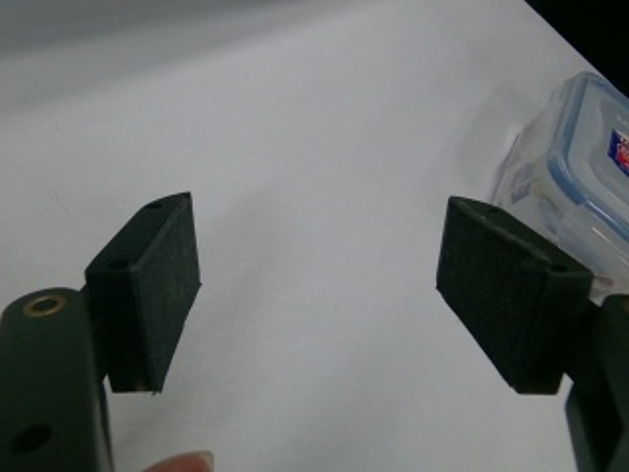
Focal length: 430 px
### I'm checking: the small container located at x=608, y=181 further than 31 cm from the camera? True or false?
false

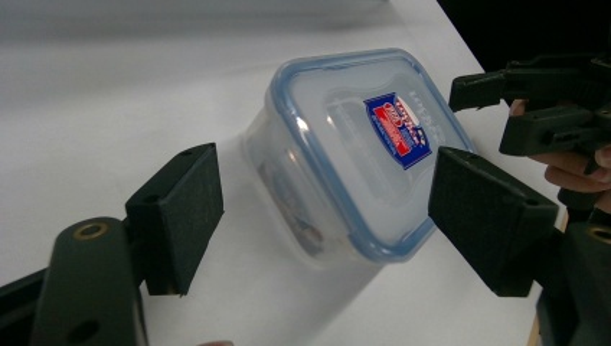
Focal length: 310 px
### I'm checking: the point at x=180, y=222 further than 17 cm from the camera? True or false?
false

